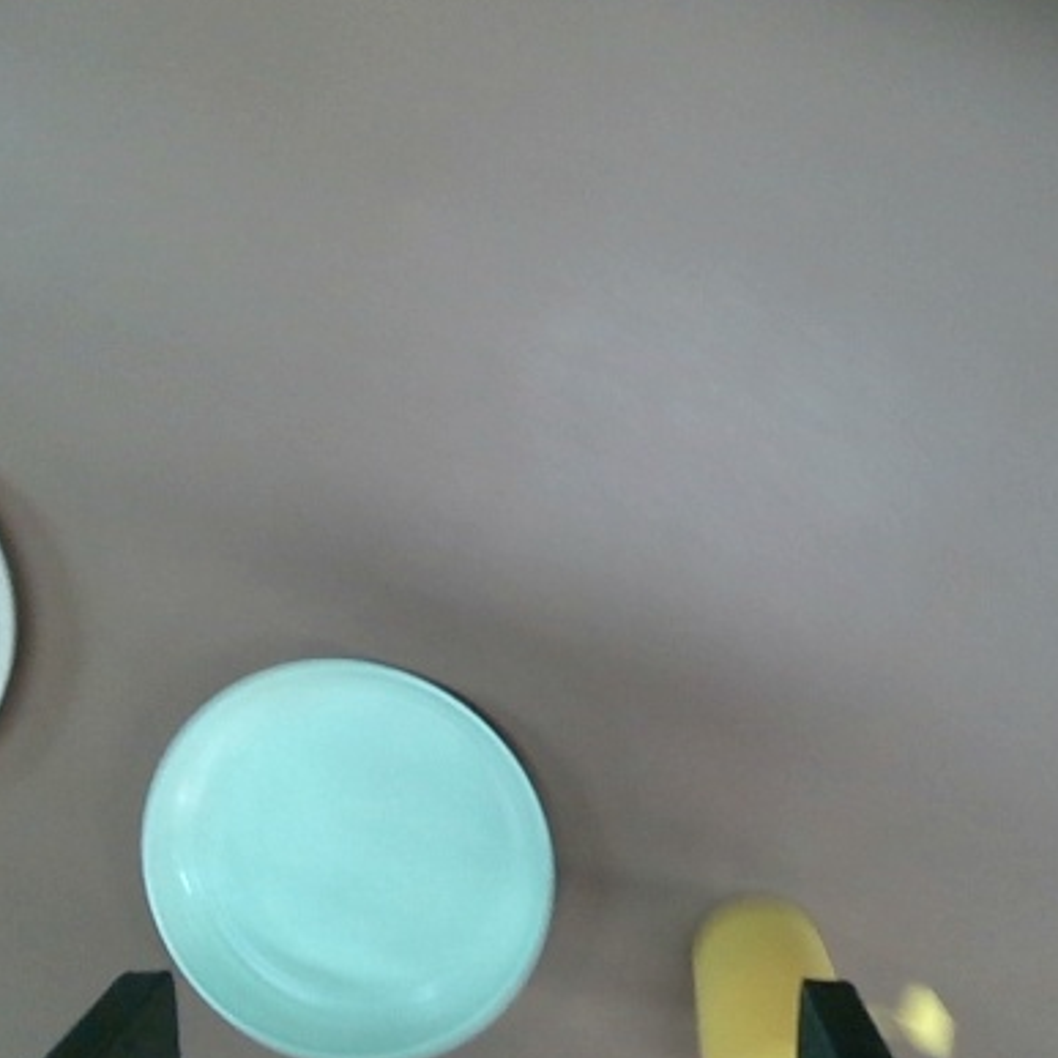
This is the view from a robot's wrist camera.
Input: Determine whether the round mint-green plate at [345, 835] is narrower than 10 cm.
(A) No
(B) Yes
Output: A
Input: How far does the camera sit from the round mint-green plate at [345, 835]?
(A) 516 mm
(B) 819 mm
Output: A
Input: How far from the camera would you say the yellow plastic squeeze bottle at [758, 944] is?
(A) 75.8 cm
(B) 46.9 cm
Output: B
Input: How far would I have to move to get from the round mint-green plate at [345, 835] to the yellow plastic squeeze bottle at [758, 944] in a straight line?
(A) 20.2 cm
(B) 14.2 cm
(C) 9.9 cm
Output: A
